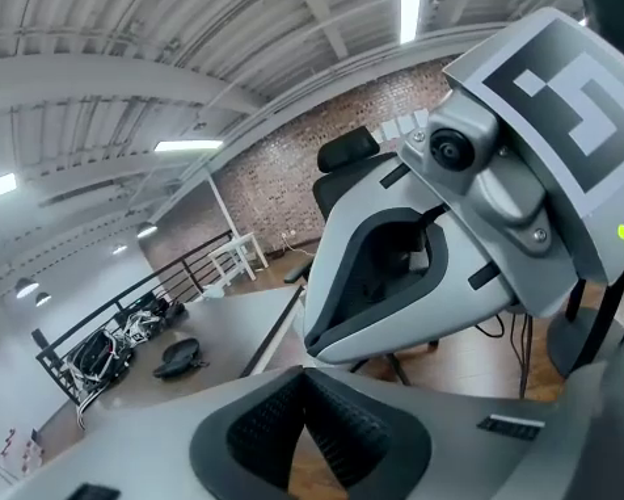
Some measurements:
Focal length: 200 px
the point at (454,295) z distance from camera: 0.094 m
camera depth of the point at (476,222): 0.093 m
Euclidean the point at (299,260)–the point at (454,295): 3.260 m
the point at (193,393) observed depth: 0.367 m
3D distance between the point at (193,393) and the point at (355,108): 3.611 m
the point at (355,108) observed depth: 2.710 m
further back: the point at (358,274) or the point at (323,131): the point at (323,131)
